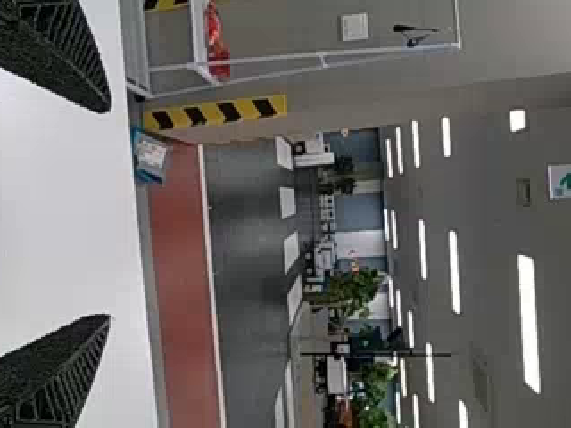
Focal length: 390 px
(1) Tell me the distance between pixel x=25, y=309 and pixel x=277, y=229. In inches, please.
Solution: It comes to 231.1 in.
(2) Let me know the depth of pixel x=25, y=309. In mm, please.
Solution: 287 mm.
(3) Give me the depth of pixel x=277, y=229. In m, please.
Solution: About 6.155 m.
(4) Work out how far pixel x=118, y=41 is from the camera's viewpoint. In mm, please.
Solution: Close to 431 mm.
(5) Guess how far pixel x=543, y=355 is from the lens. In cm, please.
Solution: It's about 350.0 cm away.
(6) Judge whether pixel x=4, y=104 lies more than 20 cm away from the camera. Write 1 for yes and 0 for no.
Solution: 1
